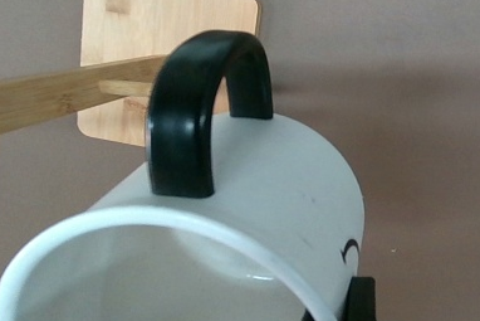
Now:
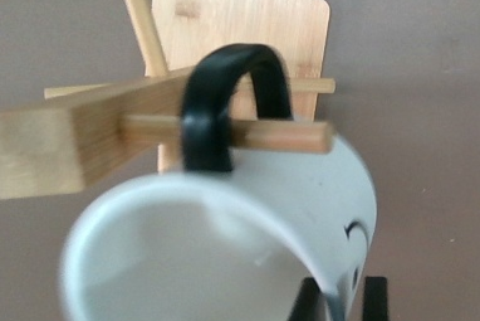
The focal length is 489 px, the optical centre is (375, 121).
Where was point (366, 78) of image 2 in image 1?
[299, 78]
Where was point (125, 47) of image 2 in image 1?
[63, 42]
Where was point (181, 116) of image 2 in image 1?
moved
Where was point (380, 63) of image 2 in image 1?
[314, 63]
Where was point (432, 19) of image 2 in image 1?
[370, 16]
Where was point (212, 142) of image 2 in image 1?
moved
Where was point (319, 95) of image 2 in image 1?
hidden
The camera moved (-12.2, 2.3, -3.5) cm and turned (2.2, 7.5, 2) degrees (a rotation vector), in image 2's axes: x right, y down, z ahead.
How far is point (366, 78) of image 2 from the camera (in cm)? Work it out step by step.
In image 1: (299, 78)
Lens distortion: small
Without the rotation = (299, 78) rotated by (-2.2, -7.5, -2) degrees = (231, 100)
Disparity in x = 231 − 366 = -135 px
Pixels from centre = 231 − 375 = -144 px
Depth = (focal length × move right − pixels from centre × move ahead) ÷ disparity = (489 × (-12.2) − (-144) × (-3.5)) ÷ (-135) = (-5965.8 − 504) ÷ (-135) = -6469.8 ÷ (-135) = 47.9 cm
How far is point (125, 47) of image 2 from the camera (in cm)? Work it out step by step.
In image 1: (63, 42)
Lens distortion: small
Without the rotation = (63, 42) rotated by (-2.2, -7.5, -2) degrees = (-36, 67)
Disparity in x = -36 − 125 = -161 px
Pixels from centre = -36 − 375 = -411 px
Depth = (focal length × move right − pixels from centre × move ahead) ÷ disparity = (489 × (-12.2) − (-411) × (-3.5)) ÷ (-161) = (-5965.8 − 1438.5) ÷ (-161) = -7404.3 ÷ (-161) = 46.0 cm
